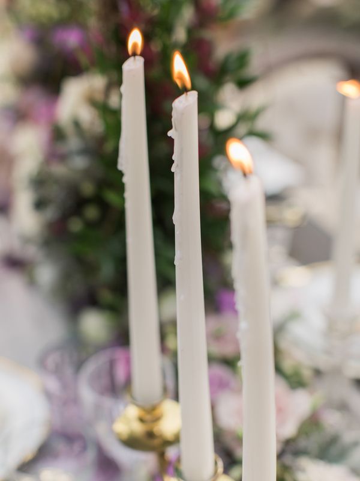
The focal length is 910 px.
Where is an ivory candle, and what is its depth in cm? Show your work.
Pixel: (139, 233)
Edges: (130, 35), (148, 404)
Span in the image = sqrt((148 - 130)^2 + (404 - 35)^2) = 369 px
True span: about 24.1 cm
Distance from the camera = focal length * true span / span in the image = 910 * 24.1 / 369 = 59.4 cm
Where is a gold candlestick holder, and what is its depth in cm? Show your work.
Pixel: (150, 428)
Edges: (114, 421), (179, 434)
Span in the image = sqrt((179 - 114)^2 + (434 - 421)^2) = 66 px
True span: about 4.5 cm
Distance from the camera = focal length * true span / span in the image = 910 * 4.5 / 66 = 62.0 cm
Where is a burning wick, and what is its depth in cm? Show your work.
Pixel: (180, 72)
Edges: (174, 52), (186, 92)
Span in the image = sqrt((186 - 174)^2 + (92 - 52)^2) = 42 px
True span: about 2.4 cm
Distance from the camera = focal length * true span / span in the image = 910 * 2.4 / 42 = 52.0 cm
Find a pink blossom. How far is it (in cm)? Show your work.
Pixel: (285, 409)
Edges: (214, 410), (311, 408)
Span in the image = sqrt((311 - 214)^2 + (410 - 408)^2) = 97 px
True span: about 7.3 cm
Distance from the camera = focal length * true span / span in the image = 910 * 7.3 / 97 = 68.5 cm
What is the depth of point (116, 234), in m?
0.921
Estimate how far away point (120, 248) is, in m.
0.903
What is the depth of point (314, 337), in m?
0.811
